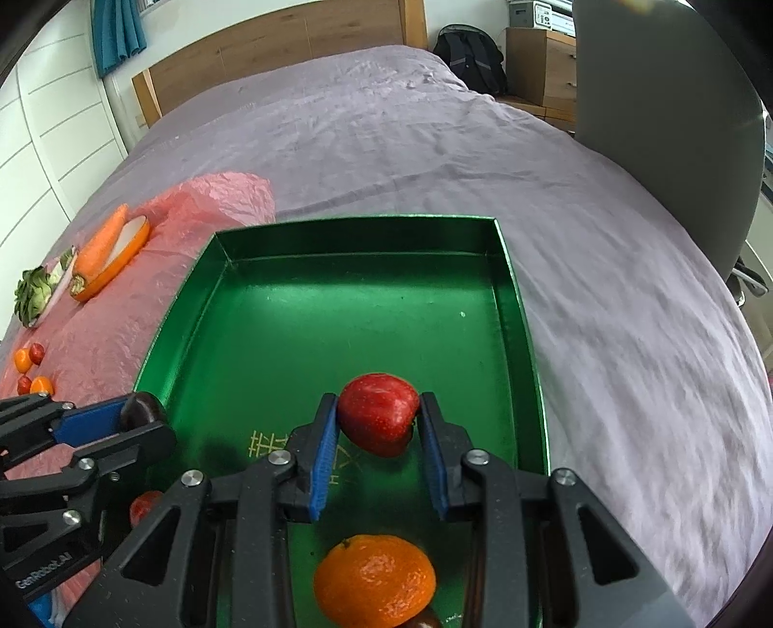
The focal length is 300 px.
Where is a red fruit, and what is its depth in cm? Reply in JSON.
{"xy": [377, 404], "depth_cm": 10.2}
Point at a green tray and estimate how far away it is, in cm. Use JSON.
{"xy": [283, 312], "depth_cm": 19.3}
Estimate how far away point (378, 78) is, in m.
0.74
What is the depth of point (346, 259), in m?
0.22
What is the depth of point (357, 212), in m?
0.25
